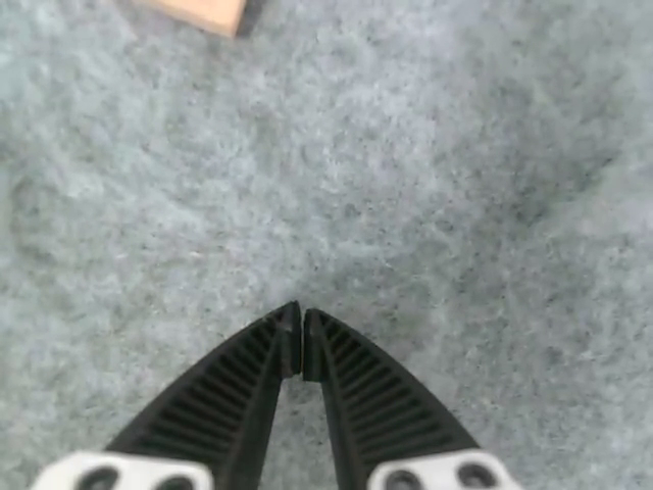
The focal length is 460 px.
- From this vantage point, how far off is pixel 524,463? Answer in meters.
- Estimated at 0.149 m.
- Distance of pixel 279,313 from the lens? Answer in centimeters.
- Looks like 11.9 cm.
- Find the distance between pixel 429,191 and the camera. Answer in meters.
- Roughly 0.134 m.
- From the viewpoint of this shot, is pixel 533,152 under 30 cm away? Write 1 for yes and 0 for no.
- 1
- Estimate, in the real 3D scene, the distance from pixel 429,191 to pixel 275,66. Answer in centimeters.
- Estimated: 5.5 cm.
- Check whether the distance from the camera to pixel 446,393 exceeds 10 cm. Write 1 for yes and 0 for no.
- 1
